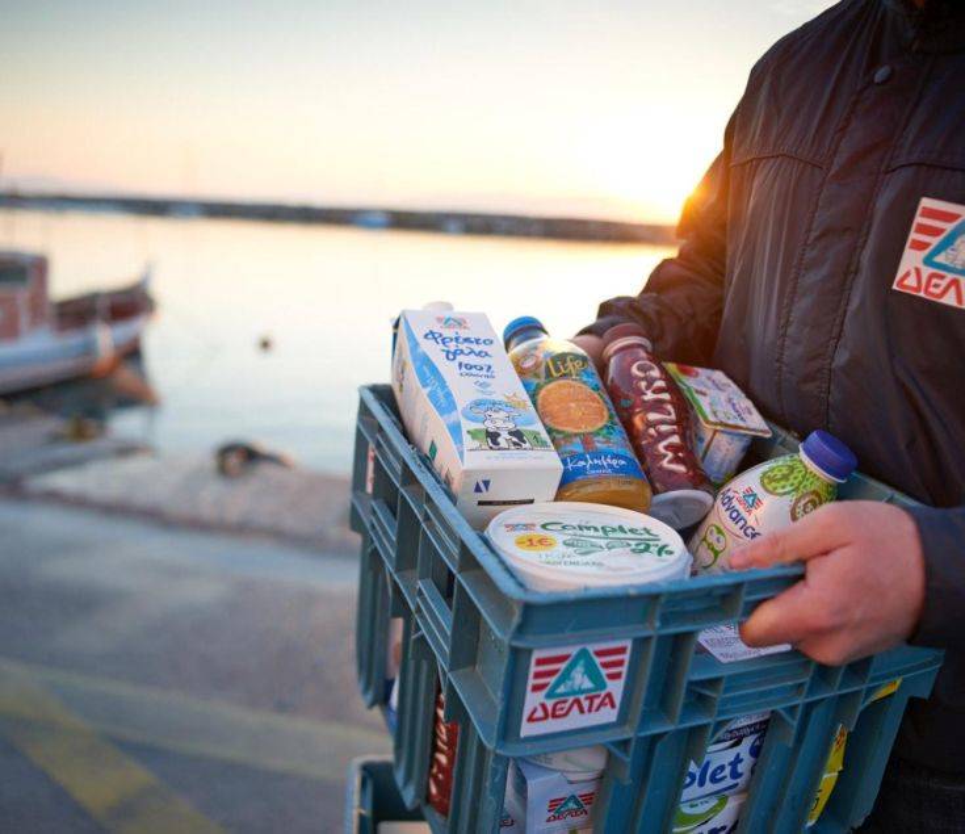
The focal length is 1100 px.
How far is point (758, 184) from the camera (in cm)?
93.2
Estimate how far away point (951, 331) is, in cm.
76.2
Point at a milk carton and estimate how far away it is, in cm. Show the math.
Pixel: (471, 413)
Endpoints: (414, 310), (519, 502)
Size in pixels = √((519 - 414)² + (502 - 310)²) = 219 px
True size ≈ 15.4 cm
Distance = focal length · true size / size in pixels = 1100 · 15.4 / 219 = 77.4 cm
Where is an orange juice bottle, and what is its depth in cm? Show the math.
Pixel: (577, 418)
Endpoints: (521, 318), (626, 507)
Size in pixels = √((626 - 521)² + (507 - 318)²) = 216 px
True size ≈ 16.0 cm
Distance = focal length · true size / size in pixels = 1100 · 16.0 / 216 = 81.5 cm
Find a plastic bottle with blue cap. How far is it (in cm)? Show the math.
Pixel: (771, 498)
Endpoints: (692, 553), (846, 445)
Size in pixels = √((846 - 692)² + (553 - 445)²) = 188 px
True size ≈ 13.3 cm
Distance = focal length · true size / size in pixels = 1100 · 13.3 / 188 = 77.8 cm
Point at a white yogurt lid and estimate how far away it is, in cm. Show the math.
Pixel: (586, 547)
Endpoints: (486, 533), (688, 554)
Size in pixels = √((688 - 486)² + (554 - 533)²) = 203 px
True size ≈ 12.7 cm
Distance = focal length · true size / size in pixels = 1100 · 12.7 / 203 = 68.8 cm
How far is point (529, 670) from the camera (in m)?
0.612
